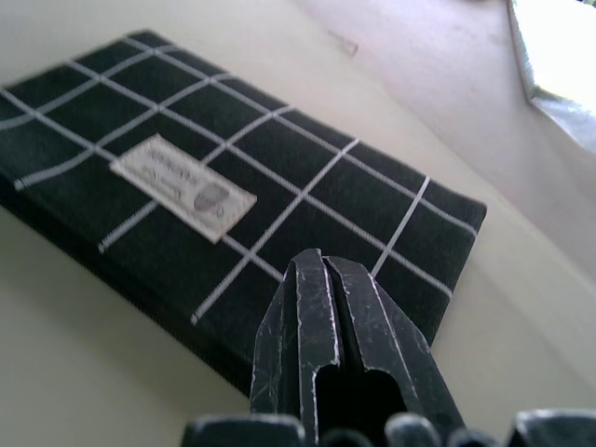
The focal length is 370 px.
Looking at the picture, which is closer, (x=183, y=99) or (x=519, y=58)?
(x=183, y=99)

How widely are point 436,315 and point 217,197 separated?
93mm

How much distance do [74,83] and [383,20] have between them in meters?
0.219

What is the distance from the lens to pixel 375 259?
0.460ft

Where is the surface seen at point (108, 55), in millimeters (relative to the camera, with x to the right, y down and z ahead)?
(-95, -86, 186)

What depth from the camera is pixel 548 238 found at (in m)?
0.171

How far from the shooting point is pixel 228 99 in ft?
0.592

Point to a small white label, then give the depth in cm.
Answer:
[182,186], 14.5 cm

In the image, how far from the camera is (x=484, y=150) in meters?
0.202

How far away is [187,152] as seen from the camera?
156 millimetres

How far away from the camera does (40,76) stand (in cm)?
17.0

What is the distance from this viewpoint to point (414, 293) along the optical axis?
13.6 cm

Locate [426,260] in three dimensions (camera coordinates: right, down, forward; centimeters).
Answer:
(5.3, 1.5, 14.5)

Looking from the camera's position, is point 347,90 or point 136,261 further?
point 347,90

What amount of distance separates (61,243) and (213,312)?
0.059 m

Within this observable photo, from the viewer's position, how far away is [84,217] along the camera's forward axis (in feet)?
0.408

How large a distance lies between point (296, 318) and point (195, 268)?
0.228ft

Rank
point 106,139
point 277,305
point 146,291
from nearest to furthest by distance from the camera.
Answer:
point 277,305, point 146,291, point 106,139
